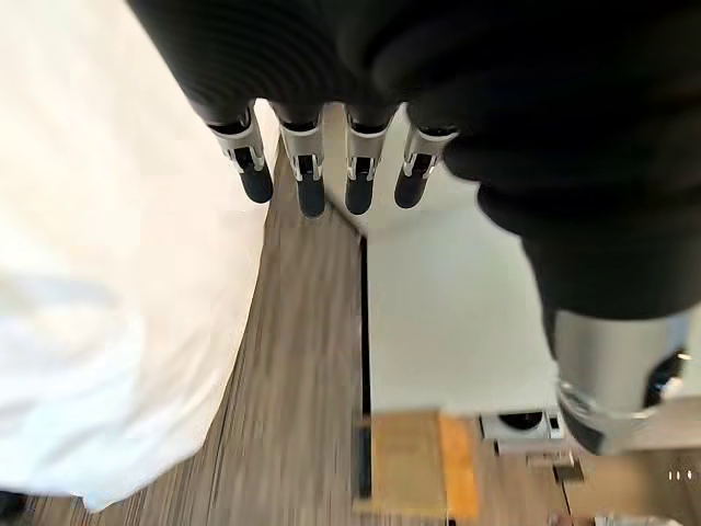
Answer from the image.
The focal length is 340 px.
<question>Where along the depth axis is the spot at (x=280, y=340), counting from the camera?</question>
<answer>About 106 cm</answer>
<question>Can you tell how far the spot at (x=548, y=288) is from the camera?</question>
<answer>About 11 cm</answer>
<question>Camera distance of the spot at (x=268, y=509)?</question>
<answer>About 93 cm</answer>
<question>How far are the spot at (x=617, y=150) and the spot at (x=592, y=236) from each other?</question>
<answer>About 2 cm</answer>
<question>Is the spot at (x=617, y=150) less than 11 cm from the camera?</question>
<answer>Yes</answer>
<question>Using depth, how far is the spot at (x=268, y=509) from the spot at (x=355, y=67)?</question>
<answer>About 111 cm</answer>
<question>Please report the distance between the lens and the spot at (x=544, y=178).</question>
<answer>About 7 cm</answer>
